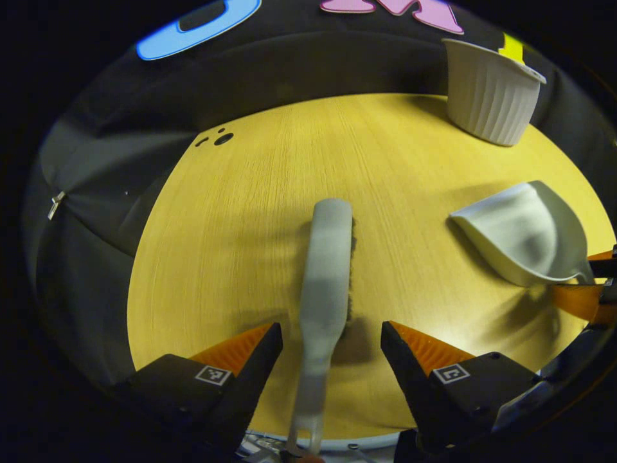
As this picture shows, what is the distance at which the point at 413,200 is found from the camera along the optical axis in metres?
0.24

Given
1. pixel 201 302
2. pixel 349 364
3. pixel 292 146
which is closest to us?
pixel 349 364

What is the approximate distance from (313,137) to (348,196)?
19.2cm

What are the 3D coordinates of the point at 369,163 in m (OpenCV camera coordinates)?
(0.094, -0.122, 0.295)

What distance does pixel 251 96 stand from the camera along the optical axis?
1.439 feet

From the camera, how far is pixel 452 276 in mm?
181

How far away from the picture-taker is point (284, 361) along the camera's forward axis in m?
0.17

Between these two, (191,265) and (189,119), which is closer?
(191,265)

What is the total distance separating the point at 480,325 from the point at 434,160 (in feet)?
0.93

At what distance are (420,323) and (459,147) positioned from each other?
0.35 meters

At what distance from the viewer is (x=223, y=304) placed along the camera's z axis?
22.5 cm

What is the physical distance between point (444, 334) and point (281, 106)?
66.4cm

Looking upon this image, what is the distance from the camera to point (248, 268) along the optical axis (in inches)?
9.67

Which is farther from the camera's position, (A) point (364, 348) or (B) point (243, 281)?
(B) point (243, 281)

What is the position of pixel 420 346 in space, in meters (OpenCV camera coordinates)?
(0.066, 0.079, 0.092)

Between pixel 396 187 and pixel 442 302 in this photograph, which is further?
pixel 396 187

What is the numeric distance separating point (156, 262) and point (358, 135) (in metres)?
0.45

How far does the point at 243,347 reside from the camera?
104 mm

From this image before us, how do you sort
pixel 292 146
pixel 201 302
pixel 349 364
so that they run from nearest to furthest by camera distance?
pixel 349 364, pixel 201 302, pixel 292 146

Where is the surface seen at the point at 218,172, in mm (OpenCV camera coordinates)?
(-185, -138, 378)

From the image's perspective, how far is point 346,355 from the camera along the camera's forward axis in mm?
164

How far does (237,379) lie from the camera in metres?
0.07

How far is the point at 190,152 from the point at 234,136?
14.9 centimetres
